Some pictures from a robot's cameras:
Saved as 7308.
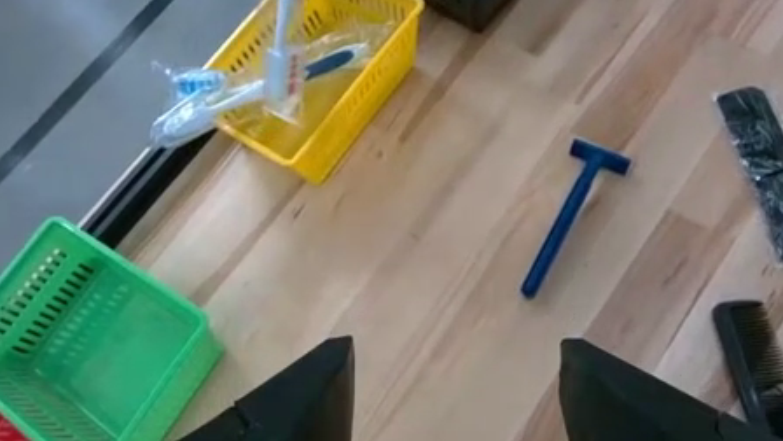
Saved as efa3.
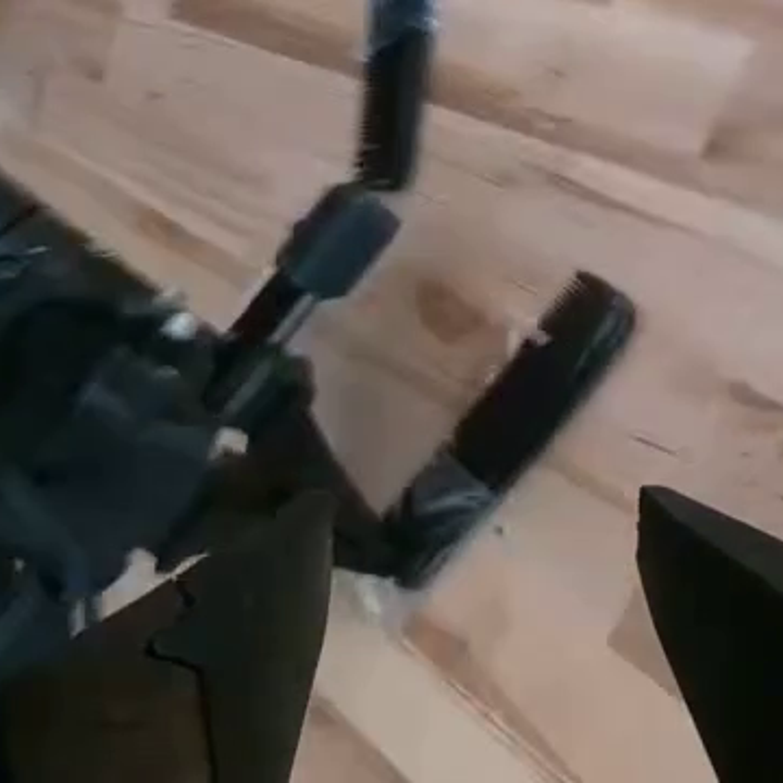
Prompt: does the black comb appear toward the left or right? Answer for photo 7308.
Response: Right.

